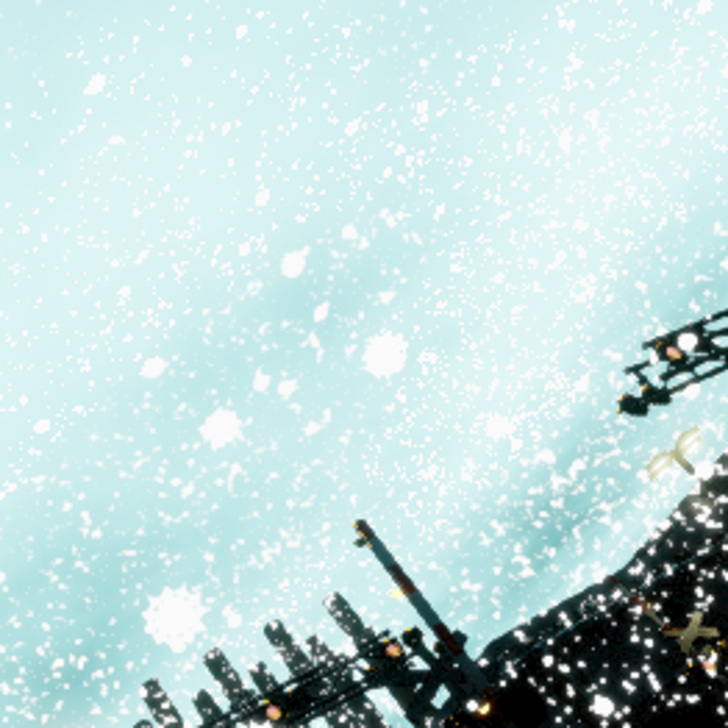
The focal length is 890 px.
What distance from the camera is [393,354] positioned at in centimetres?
289

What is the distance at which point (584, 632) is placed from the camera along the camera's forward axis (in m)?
44.3

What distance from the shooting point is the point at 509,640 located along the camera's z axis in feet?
142

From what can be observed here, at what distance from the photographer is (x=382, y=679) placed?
1351 centimetres

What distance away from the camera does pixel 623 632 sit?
155 feet

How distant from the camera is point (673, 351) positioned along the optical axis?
21.4 meters

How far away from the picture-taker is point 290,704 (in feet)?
73.0

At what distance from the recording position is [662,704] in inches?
1745
